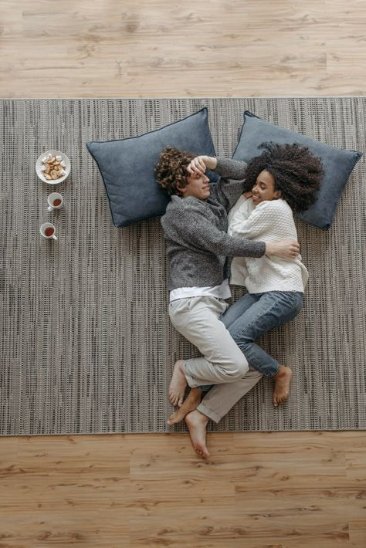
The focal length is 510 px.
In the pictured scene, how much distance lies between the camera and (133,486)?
1.98m

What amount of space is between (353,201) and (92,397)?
1.32m

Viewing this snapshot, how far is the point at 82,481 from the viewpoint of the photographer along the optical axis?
1975 millimetres

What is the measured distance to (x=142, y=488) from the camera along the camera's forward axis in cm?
198

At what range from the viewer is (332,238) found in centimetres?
210

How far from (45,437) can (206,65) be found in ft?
5.42

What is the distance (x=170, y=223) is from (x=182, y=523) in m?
1.15

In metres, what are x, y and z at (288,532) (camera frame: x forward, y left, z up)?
(1.97, -0.40, -0.99)

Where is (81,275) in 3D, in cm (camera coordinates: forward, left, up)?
(205, 41, -1)

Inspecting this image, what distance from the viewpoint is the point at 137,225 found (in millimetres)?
2080

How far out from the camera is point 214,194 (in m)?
2.00

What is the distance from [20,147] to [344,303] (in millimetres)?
1472

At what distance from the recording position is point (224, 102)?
84.0 inches

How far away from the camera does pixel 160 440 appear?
2.00 m

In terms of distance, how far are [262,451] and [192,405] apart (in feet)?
1.08

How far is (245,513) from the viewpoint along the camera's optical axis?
197 centimetres

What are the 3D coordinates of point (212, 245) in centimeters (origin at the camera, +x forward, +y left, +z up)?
(186, -11, 10)

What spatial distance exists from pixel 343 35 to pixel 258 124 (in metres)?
0.60
